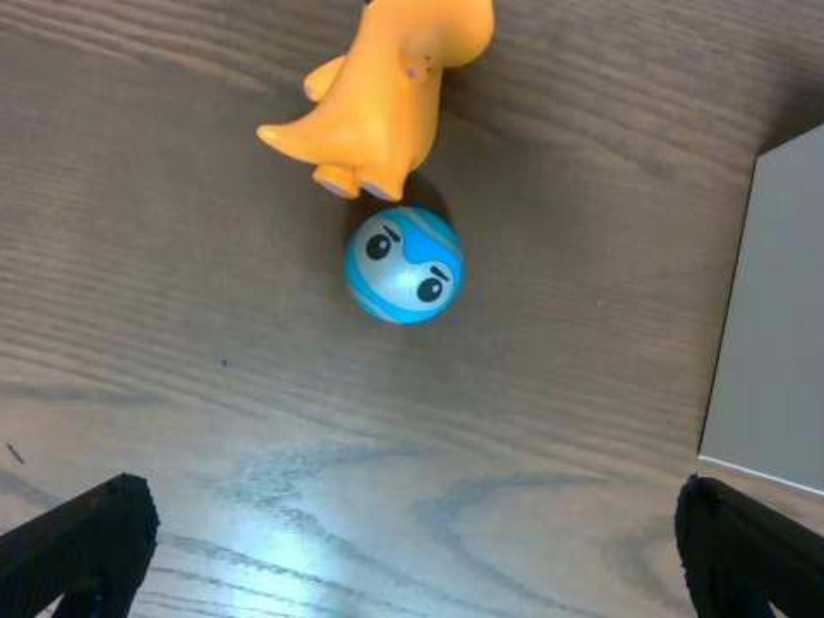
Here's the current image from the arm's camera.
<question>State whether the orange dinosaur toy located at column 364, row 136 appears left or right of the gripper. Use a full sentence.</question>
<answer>With the gripper as reference, the orange dinosaur toy located at column 364, row 136 sits to the left.</answer>
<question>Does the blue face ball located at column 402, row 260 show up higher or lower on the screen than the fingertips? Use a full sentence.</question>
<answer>The blue face ball located at column 402, row 260 is higher in the photo.</answer>
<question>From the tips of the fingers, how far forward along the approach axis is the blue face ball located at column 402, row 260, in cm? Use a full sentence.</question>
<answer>The axial distance from the jaws to the blue face ball located at column 402, row 260 is 16.7 cm.</answer>
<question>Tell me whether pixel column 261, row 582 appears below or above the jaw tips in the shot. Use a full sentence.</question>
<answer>In the shot, pixel column 261, row 582 is below the jaw tips.</answer>
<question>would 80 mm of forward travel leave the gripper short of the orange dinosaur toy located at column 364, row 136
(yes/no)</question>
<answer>Yes.</answer>
